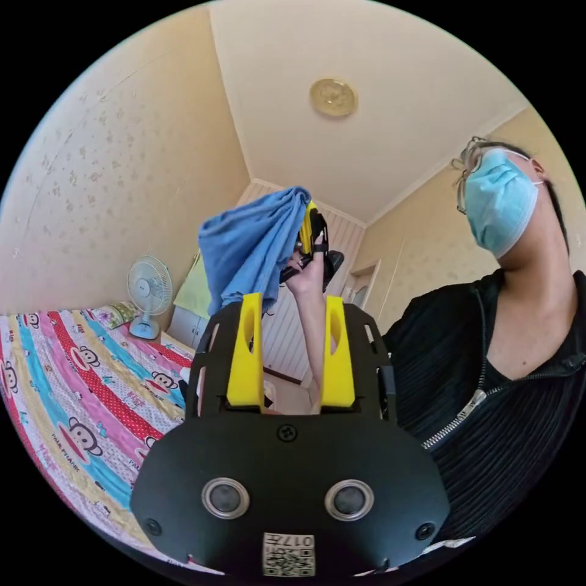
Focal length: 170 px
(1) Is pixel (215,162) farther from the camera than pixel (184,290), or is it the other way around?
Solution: Pixel (184,290)
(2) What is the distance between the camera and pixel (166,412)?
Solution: 0.66 m
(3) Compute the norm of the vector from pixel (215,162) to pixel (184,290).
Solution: 1.60 m
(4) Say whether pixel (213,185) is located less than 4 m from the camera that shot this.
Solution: Yes
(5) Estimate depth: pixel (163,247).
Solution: 1.43 m
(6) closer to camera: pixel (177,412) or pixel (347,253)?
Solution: Pixel (177,412)
